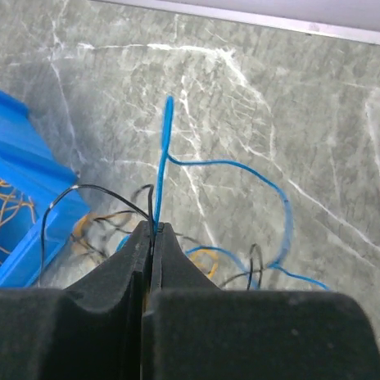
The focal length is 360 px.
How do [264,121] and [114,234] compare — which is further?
[114,234]

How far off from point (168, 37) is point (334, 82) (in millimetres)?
175

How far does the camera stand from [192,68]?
340 mm

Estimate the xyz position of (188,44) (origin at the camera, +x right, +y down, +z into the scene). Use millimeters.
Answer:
(-2, -144, 350)

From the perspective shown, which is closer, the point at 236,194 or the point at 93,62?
the point at 236,194

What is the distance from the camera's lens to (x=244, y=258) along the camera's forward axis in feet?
0.911

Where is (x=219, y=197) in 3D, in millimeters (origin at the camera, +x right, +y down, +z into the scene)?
(24, 6, 299)

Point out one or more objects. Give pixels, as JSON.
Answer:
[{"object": "cables", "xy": [200, 258]}, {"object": "blue strand", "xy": [164, 156]}]

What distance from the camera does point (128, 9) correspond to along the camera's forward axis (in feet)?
1.312

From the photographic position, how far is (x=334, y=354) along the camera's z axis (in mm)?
30

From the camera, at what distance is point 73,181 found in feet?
1.196

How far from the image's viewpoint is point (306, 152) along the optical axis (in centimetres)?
27.5

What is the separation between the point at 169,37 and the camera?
1.189 feet

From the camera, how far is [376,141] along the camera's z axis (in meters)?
0.256

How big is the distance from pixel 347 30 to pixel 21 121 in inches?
13.74

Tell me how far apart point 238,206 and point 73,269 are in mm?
176

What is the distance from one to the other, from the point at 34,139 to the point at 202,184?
0.210 metres
